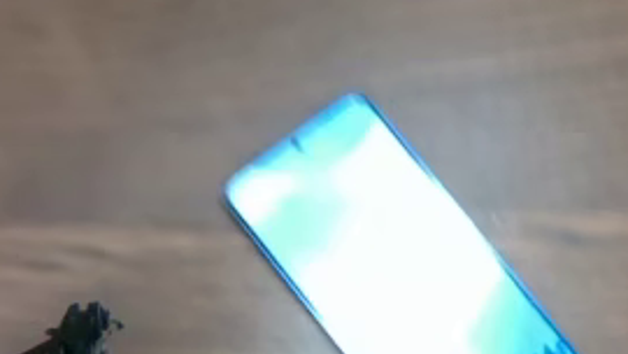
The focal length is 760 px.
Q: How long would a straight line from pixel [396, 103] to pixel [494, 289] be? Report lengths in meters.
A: 0.094 m.
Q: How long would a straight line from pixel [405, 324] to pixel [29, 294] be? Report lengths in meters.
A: 0.146 m.
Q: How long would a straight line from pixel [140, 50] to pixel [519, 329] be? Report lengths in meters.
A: 0.203 m.
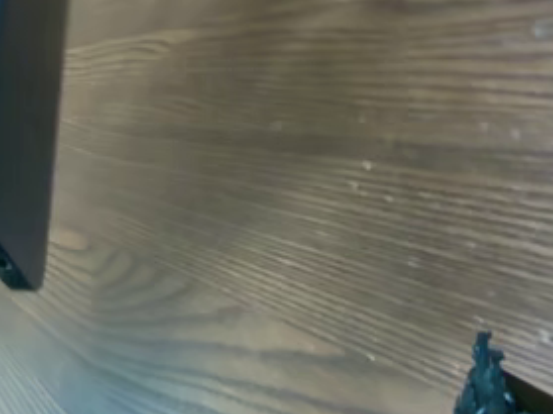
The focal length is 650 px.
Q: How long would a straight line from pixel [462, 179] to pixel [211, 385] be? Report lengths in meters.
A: 0.168 m.
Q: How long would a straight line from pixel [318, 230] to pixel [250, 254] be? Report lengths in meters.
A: 0.046 m.
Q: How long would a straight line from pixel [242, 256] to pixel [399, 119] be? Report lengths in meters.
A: 0.110 m.
